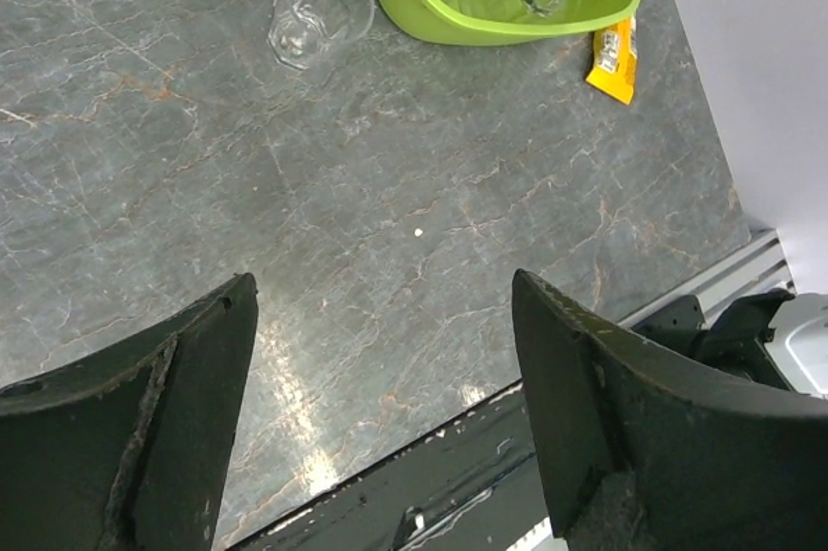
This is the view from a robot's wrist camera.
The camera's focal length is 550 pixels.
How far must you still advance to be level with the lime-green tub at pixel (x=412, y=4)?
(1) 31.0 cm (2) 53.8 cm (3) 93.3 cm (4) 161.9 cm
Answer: 1
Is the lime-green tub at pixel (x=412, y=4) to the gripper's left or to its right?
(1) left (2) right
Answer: 2
